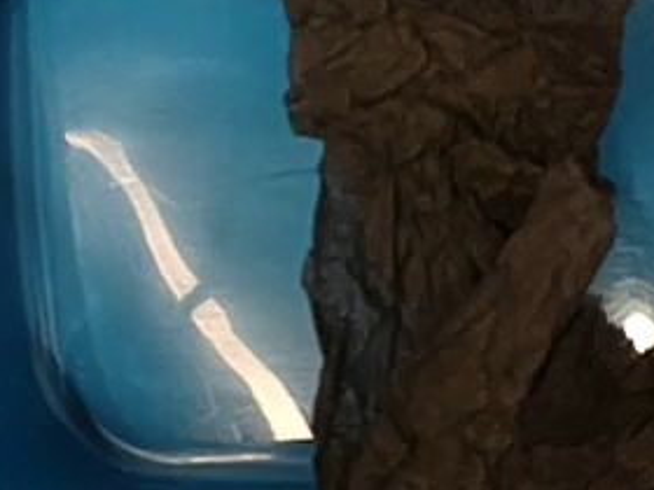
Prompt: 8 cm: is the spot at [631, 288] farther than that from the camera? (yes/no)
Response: Yes

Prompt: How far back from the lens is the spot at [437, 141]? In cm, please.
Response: 8.5 cm

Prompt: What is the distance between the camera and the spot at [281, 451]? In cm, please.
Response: 10.5 cm

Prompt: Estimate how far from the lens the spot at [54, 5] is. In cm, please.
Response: 11.5 cm

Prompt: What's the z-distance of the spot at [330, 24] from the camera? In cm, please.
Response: 8.8 cm

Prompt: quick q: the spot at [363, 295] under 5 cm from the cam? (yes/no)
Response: No

